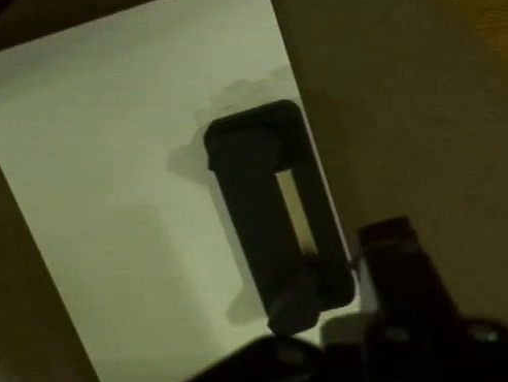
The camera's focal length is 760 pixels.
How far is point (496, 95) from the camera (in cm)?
44.2
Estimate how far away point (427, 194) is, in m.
0.465
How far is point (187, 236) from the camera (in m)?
0.483
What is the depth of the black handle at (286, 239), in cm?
45.1
